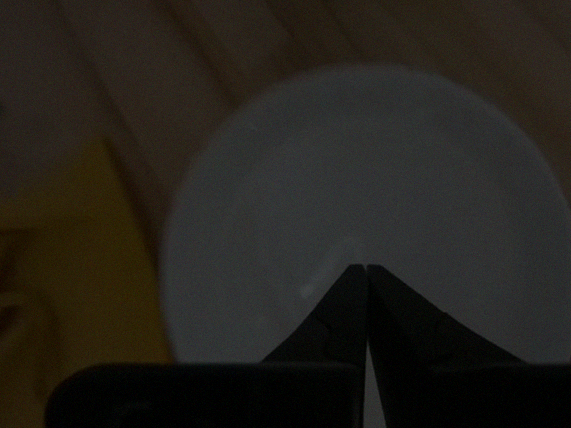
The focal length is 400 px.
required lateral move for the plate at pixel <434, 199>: right
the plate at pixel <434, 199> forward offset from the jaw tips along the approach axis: 0.12 m
